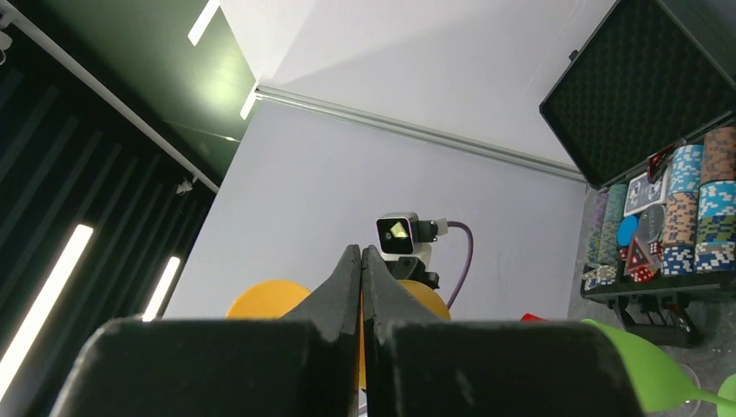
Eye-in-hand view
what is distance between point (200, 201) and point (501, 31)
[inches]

I'd say 102 inches.

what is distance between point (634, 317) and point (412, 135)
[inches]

I'd say 26 inches.

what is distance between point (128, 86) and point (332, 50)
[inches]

I'd say 58 inches.

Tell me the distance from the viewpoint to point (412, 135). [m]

1.04 meters or so.

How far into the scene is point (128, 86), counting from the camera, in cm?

The camera is 183 centimeters from point (128, 86).

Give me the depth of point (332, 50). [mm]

The camera is 871 millimeters from point (332, 50).

